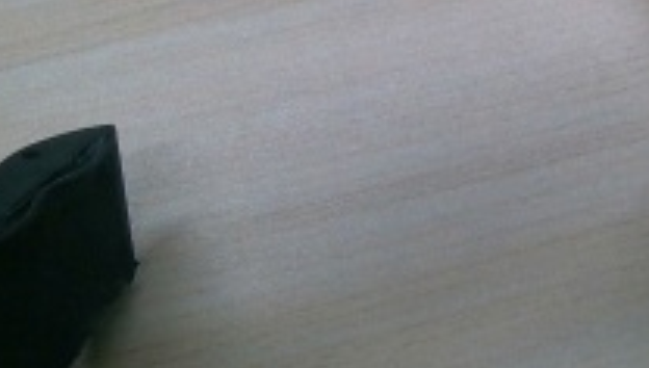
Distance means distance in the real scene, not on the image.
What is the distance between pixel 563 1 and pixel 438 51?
0.024m

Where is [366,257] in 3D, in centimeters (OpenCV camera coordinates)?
(0.6, 1.0, 10.0)

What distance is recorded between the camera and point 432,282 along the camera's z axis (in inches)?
3.83

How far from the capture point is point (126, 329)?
0.100 metres

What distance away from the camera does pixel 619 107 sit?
0.104m

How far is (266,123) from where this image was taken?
109 mm

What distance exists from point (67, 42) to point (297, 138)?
0.044 m

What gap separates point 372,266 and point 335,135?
0.022 meters

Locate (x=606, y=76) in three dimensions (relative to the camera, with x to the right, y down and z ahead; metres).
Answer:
(0.046, -0.018, 0.106)

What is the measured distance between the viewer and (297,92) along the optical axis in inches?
4.35

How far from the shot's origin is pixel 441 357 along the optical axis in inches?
3.68

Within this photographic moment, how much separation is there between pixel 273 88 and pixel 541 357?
0.189 feet

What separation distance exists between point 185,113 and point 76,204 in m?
0.037

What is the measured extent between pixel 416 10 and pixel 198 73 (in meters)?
0.038

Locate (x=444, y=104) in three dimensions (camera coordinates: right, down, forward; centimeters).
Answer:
(1.9, -1.3, 10.7)

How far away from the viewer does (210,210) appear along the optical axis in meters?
0.105

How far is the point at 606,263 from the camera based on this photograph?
0.314 feet

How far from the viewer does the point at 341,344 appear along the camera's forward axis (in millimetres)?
96
